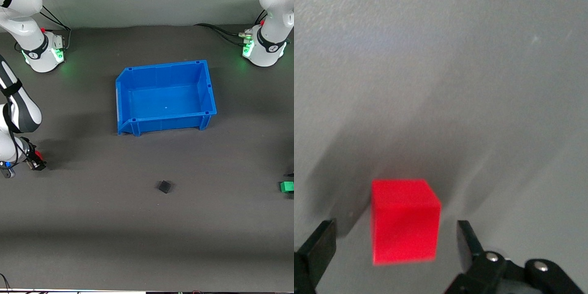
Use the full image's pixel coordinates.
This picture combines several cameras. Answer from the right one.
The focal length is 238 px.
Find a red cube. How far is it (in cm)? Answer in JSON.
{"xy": [405, 220], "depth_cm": 12.1}
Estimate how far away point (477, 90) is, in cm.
15.3
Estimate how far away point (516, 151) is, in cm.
17.0
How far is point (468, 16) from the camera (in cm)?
14.2
